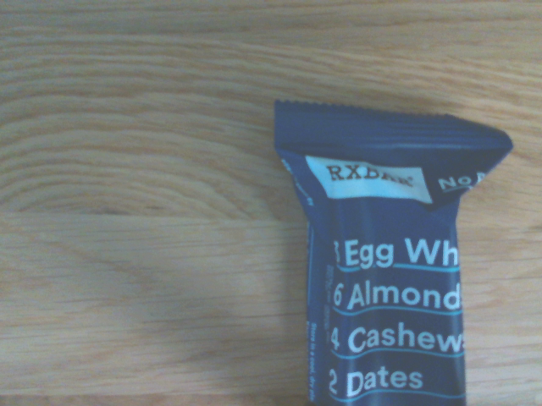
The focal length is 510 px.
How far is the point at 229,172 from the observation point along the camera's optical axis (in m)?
0.146

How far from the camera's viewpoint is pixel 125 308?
5.68 inches

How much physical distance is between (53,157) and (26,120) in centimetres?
1.2

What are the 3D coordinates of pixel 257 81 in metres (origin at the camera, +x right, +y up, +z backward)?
(-0.004, 0.035, -0.147)

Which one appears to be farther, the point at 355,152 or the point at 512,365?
the point at 512,365

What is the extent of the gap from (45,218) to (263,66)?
0.242 ft

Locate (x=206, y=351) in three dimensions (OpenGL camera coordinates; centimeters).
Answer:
(-1.8, -4.2, -14.7)

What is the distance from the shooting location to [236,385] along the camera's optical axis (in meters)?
0.148

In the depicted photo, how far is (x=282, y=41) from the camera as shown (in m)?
0.147

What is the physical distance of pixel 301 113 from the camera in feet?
0.459

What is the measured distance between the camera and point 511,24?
0.155 metres

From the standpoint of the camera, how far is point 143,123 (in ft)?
0.470

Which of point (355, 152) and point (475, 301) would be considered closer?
point (355, 152)

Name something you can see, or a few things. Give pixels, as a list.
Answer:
- bar (389, 279)

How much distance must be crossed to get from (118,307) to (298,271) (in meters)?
0.052

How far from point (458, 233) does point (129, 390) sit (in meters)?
0.106

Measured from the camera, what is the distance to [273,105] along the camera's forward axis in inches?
5.78
